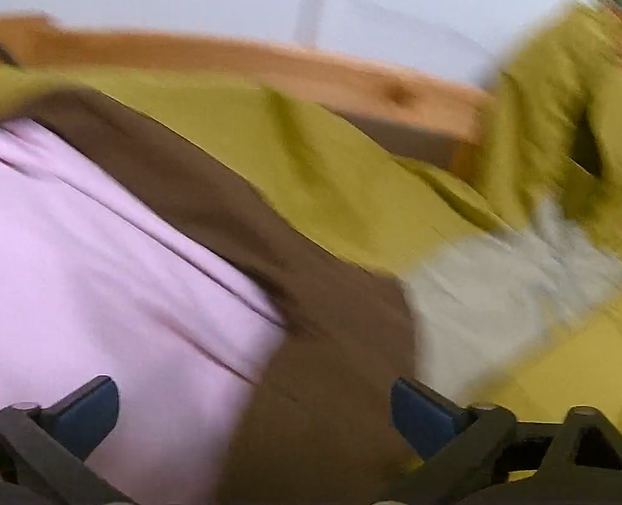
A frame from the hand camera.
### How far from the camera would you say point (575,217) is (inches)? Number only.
18.7

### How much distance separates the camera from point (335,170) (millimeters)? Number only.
391

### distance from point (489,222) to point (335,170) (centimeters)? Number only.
18.6

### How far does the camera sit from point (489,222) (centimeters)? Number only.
46.2

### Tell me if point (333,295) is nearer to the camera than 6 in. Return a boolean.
False

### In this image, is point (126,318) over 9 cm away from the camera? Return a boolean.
True

